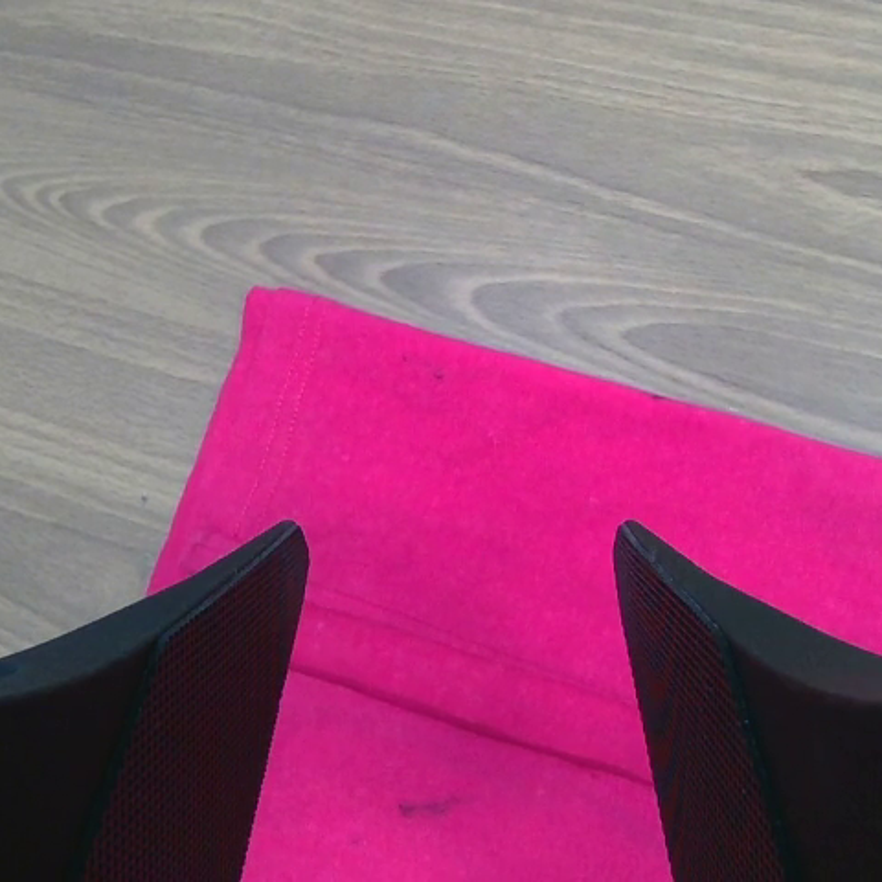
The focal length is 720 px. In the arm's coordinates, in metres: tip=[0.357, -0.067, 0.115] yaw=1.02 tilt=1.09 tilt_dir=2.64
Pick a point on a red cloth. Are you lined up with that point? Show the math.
Red cloth: pixel (458, 739)
Spot straight below the gripper: (497, 566)
Error right in the picture ≈ -0.014 m
Error up in the picture ≈ -0.056 m
Picture right, in the arm's axes = (cos(yaw), sin(yaw)) = (cos(1.02), sin(1.02)) = (0.523, 0.852)
Picture up, in the arm's axes = (-sin(yaw), cos(yaw)) = (-0.852, 0.523)
Move = error right × picture right + error up × picture up = -0.014 × (0.523, 0.852) + (-0.056) × (-0.852, 0.523) = (0.040, -0.041) m
New position = tip + move = (0.357, -0.067) + (0.040, -0.041) = (0.397, -0.108) m
Length of the move = √(0.040² + (-0.041)²) = 0.057 m
Lined up (within 0.02 m)? 0.057 ≥ 0.02, so no
